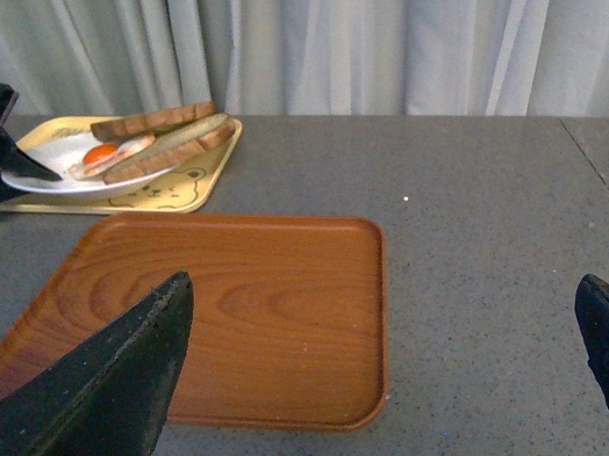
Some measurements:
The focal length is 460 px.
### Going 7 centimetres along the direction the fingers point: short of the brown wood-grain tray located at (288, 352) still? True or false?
true

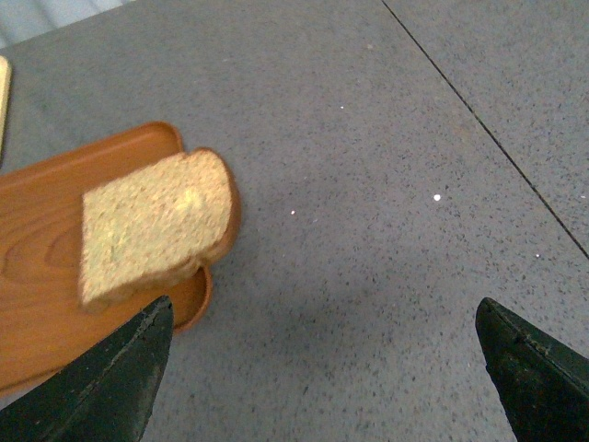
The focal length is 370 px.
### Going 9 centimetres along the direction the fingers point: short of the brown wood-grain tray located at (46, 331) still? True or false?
true

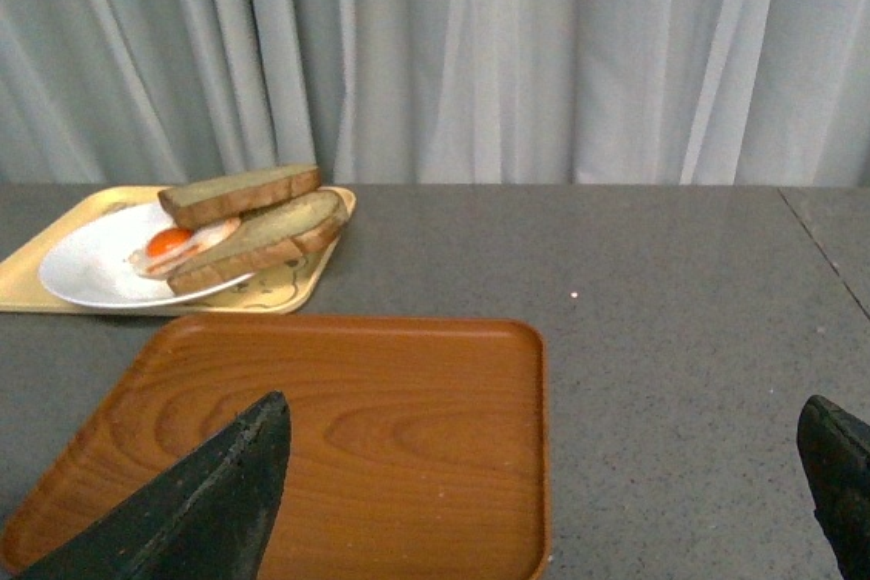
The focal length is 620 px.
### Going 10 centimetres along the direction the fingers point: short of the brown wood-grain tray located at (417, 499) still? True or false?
true

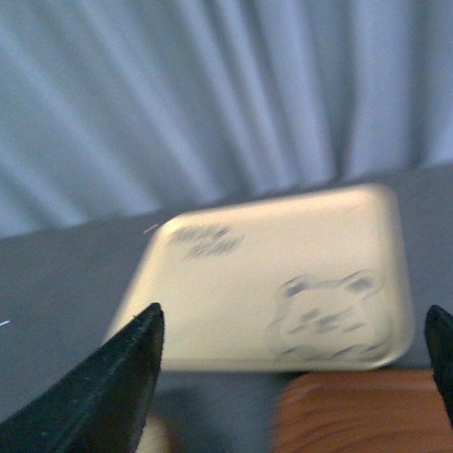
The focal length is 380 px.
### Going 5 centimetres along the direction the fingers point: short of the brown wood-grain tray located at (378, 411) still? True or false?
true

